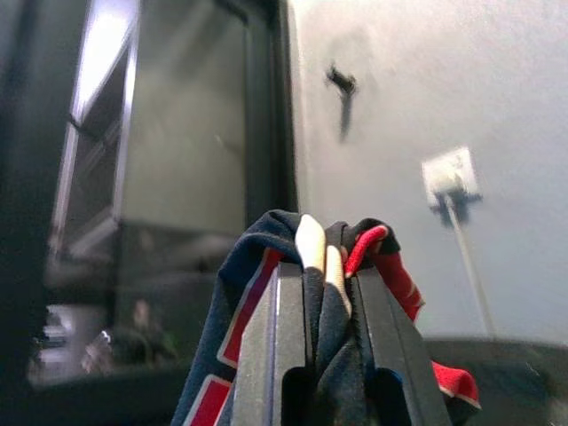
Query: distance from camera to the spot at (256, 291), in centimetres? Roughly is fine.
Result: 11 centimetres.
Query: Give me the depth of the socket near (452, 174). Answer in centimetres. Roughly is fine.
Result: 59 centimetres.
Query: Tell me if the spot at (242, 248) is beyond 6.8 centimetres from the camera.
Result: Yes.
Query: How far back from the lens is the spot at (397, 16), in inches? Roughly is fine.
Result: 29 inches.
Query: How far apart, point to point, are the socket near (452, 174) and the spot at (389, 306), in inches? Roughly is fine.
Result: 23 inches.
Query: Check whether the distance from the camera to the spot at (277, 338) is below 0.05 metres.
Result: No.
